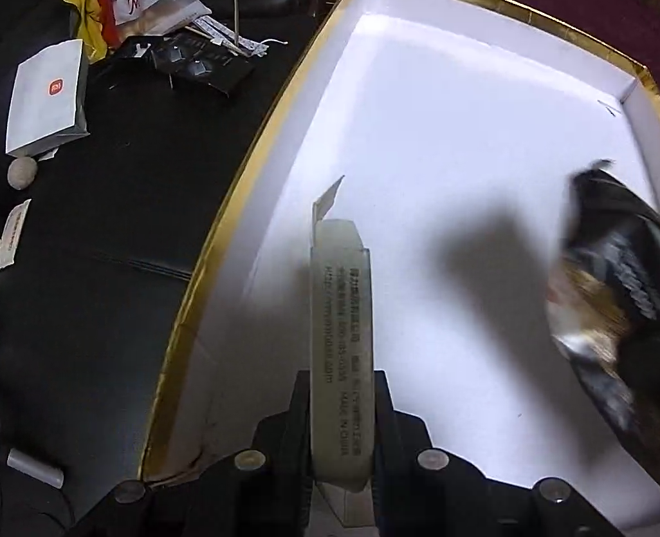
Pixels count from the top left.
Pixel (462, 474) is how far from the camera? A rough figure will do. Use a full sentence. The photo places pixel (462, 474) at a depth of 0.07 m.
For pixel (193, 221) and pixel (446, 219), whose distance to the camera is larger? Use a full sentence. Comparing how far pixel (193, 221) and pixel (446, 219) are from the camera, the farther is pixel (193, 221).
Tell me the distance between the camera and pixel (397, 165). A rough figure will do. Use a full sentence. Judging by eye, pixel (397, 165) is 0.18 m from the camera.
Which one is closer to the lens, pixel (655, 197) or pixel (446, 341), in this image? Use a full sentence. Comparing pixel (655, 197) with pixel (446, 341), the nearer to the camera is pixel (446, 341).
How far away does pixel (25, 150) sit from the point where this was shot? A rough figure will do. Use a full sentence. Judging by eye, pixel (25, 150) is 0.59 m from the camera.
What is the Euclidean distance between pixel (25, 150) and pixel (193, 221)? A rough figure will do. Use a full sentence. The real-world distance between pixel (25, 150) and pixel (193, 221) is approximately 0.43 m.
